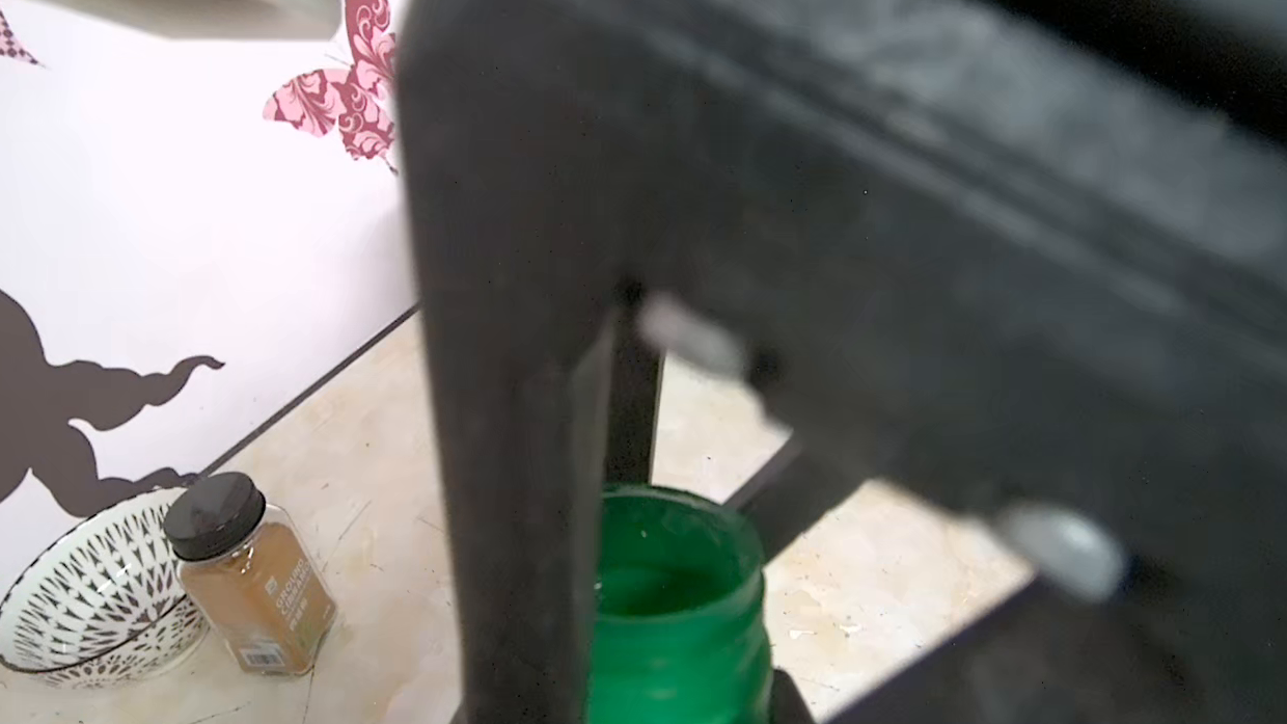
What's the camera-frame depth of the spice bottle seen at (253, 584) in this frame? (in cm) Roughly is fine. 34 centimeters
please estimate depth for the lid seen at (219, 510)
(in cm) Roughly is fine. 34 centimeters
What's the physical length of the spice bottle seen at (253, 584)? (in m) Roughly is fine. 0.11 meters
